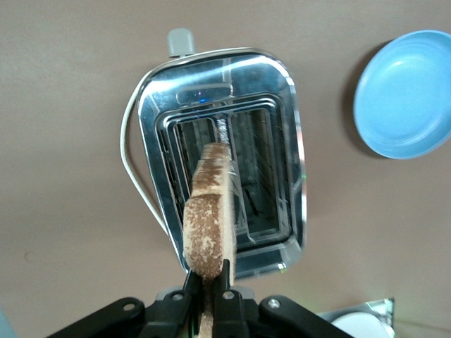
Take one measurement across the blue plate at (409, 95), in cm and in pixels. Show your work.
Physical span: about 19.5 cm
Opposite edges: (402, 36), (402, 158)
Span in pixels = 158 - 36 = 122 px
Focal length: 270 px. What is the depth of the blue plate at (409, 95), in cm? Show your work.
Depth = focal length * physical span / span in pixels = 270 * 19.5 / 122 = 43.2 cm
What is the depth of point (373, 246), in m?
0.546
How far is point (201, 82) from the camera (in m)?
0.239
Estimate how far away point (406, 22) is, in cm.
41.5
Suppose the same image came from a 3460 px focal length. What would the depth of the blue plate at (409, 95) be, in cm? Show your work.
Depth = focal length * physical span / span in pixels = 3460 * 19.5 / 122 = 553.0 cm
